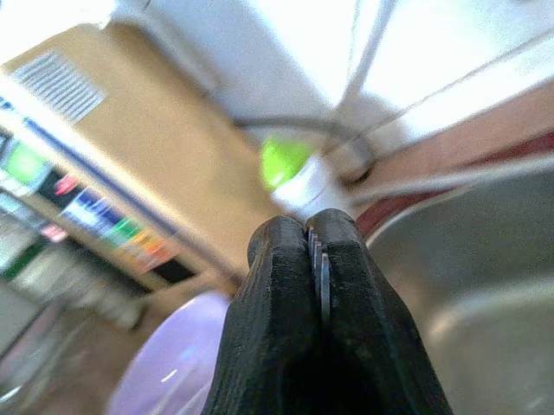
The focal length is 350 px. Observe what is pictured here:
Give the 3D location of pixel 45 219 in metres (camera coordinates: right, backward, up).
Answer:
(-0.213, -0.321, -0.015)

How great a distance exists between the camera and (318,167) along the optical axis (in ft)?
0.97

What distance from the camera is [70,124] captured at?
0.777 feet

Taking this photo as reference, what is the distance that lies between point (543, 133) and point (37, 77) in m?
0.35

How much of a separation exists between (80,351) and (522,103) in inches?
18.06

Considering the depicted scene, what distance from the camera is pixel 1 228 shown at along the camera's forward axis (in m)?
0.46

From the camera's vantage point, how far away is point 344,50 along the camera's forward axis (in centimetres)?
28.8

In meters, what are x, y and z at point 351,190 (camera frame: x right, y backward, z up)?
(0.074, -0.344, 0.012)

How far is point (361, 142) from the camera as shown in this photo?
33.6 centimetres

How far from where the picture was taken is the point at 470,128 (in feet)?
1.00

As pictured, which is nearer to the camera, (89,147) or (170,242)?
(89,147)

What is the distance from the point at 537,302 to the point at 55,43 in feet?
1.32

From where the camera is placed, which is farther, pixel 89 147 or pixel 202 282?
pixel 202 282

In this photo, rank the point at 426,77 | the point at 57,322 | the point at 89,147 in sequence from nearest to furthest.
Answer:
the point at 89,147 → the point at 426,77 → the point at 57,322

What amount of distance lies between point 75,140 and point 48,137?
0.02m

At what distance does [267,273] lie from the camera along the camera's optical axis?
0.07 m

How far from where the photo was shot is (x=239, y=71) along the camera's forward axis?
0.33 metres

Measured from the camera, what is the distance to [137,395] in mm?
289

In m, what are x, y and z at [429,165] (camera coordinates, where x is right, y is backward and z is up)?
(0.138, -0.312, 0.033)

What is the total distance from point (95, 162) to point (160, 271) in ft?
0.39

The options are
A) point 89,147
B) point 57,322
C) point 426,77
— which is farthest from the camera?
point 57,322

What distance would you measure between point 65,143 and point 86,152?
1.7 cm
